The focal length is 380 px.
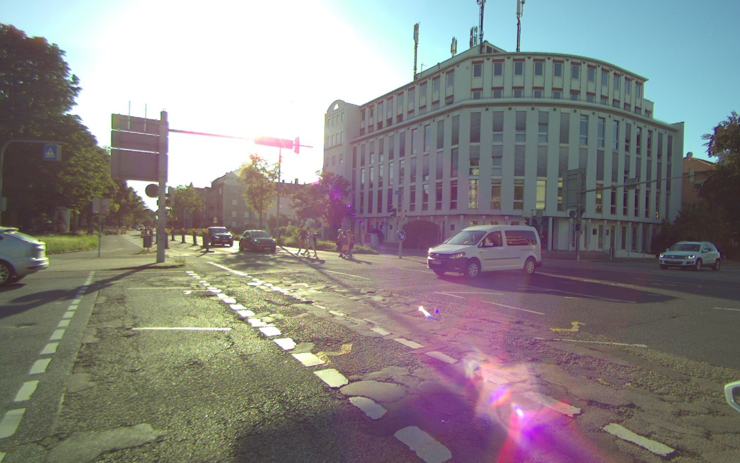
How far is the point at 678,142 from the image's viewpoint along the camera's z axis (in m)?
49.8

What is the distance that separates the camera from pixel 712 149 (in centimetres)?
4756

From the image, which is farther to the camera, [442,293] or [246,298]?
[442,293]

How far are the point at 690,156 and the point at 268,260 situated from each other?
217ft

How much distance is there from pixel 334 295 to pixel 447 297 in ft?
8.11

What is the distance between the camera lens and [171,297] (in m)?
7.69

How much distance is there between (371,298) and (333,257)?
11.6 metres

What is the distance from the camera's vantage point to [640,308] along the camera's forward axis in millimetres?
7610

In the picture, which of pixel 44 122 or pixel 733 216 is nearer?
pixel 44 122

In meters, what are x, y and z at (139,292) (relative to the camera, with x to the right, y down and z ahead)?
(-4.94, 1.25, 8.23)

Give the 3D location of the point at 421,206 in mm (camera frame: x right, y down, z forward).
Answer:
(6564, -3019, 48680)

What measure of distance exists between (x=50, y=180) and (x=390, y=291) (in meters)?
33.5

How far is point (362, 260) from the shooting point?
17.9 meters

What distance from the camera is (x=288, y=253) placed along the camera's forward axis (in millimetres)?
22245

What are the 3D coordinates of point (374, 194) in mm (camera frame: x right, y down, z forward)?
(645, -5264, 56845)

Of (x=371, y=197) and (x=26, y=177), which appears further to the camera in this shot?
(x=371, y=197)

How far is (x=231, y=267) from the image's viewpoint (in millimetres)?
13678

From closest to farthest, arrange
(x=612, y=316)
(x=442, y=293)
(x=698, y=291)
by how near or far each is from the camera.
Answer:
(x=612, y=316) < (x=442, y=293) < (x=698, y=291)

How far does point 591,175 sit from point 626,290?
38.4 metres

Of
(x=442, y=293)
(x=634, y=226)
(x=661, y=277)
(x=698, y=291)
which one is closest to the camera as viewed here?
(x=442, y=293)

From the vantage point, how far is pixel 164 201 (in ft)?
55.8

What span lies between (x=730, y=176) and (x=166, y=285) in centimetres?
5786

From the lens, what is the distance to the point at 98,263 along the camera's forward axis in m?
14.4
